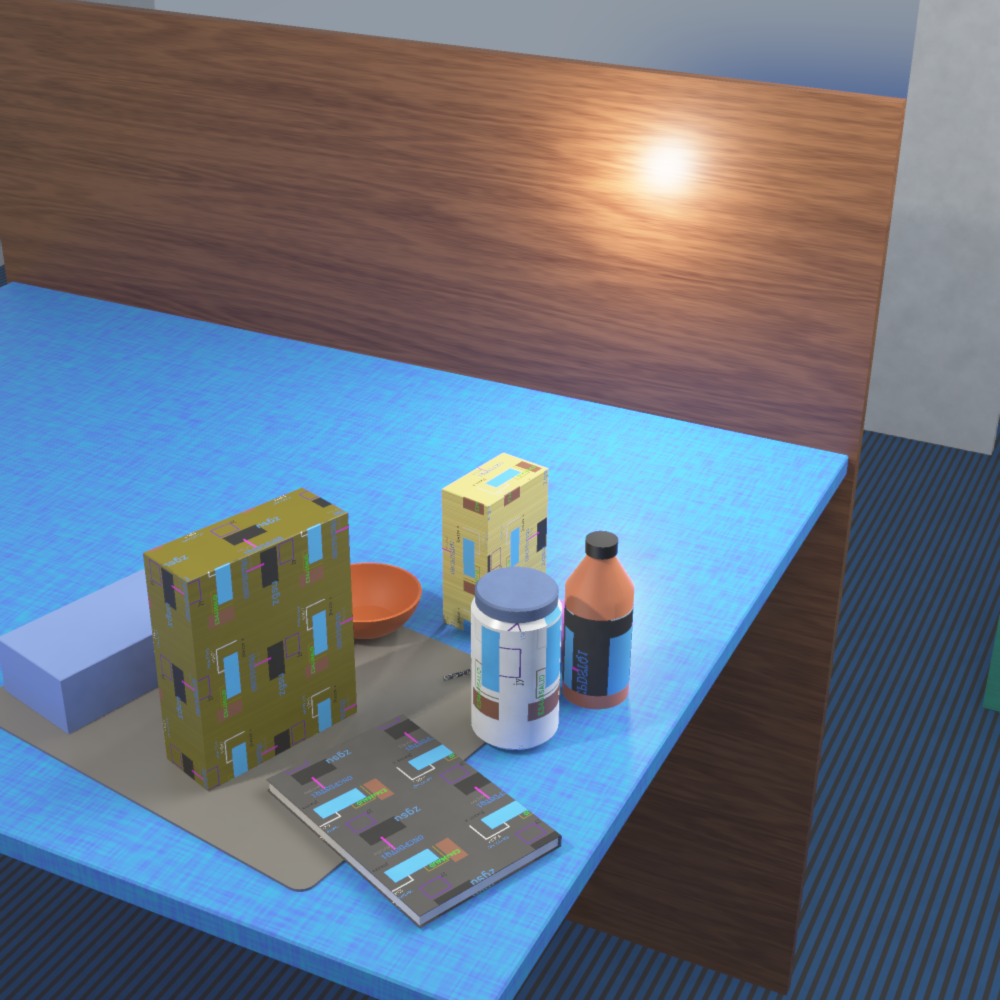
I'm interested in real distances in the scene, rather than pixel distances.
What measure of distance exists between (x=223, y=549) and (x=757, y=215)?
855mm

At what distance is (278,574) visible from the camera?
132.7 cm

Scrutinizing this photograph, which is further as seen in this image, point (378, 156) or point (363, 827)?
point (378, 156)

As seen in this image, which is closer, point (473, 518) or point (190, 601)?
point (190, 601)

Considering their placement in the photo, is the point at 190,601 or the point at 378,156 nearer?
the point at 190,601

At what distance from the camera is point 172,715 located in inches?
53.59

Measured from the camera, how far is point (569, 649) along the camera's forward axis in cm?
146.0

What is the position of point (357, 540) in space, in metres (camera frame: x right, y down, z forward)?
(-0.158, 0.045, 1.748)

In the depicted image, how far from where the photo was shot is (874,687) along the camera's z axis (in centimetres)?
307.2

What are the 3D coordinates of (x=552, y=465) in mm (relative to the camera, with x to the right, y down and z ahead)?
(64, -42, 1910)

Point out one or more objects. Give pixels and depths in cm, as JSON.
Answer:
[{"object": "bottle", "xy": [598, 627], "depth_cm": 143.1}, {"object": "jar", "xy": [515, 657], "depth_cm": 136.0}]

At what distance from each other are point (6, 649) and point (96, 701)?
3.88 inches

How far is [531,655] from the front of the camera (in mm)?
1361

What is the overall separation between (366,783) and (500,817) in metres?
0.123

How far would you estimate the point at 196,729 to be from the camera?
133.6cm

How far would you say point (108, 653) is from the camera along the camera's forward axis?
1.439 metres

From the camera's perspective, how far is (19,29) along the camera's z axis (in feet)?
7.286

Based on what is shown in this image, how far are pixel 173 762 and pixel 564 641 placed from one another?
14.59 inches
